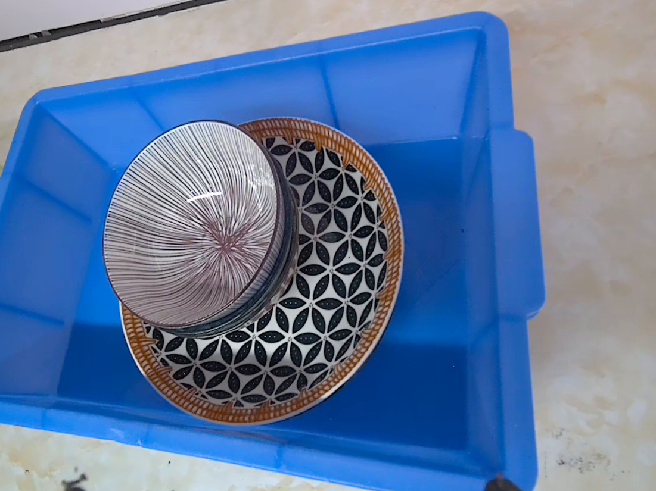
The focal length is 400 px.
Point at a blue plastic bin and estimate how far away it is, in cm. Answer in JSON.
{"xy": [428, 425], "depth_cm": 25.7}
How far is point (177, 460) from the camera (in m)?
0.306
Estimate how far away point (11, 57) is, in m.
0.550
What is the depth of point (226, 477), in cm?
29.2
